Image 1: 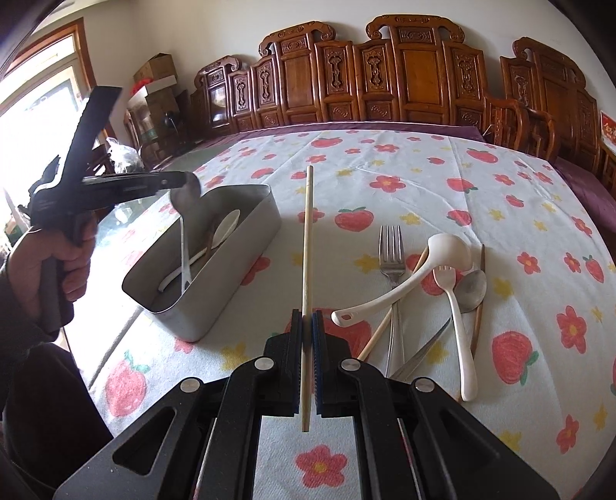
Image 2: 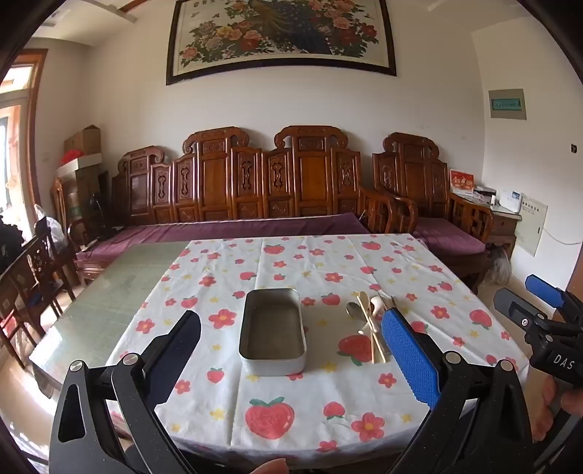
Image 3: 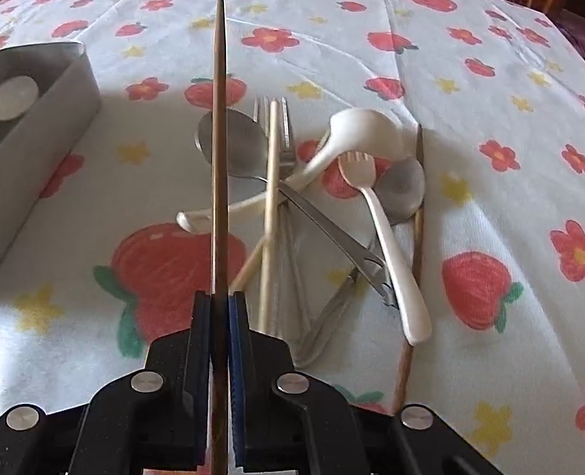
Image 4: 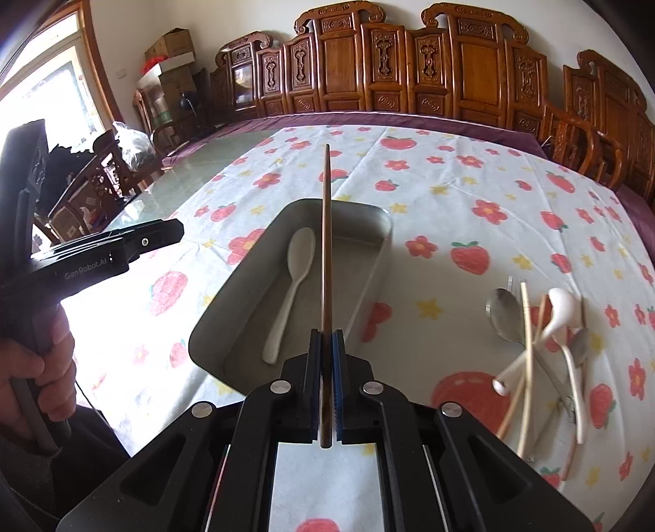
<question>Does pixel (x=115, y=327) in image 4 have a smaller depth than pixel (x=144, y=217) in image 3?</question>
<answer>no</answer>
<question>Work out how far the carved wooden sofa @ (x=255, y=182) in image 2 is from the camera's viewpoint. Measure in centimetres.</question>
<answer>about 150.8 centimetres</answer>
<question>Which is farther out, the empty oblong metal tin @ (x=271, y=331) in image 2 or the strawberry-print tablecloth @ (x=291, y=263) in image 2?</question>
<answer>the strawberry-print tablecloth</answer>
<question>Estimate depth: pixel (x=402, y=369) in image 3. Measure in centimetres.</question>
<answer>about 17.9 centimetres</answer>
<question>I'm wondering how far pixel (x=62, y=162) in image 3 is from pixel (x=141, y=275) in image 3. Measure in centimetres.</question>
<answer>about 12.1 centimetres</answer>
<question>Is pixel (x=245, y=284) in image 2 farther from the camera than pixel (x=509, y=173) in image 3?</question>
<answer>yes</answer>
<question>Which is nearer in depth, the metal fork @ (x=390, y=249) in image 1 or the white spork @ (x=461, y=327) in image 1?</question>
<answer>the white spork</answer>
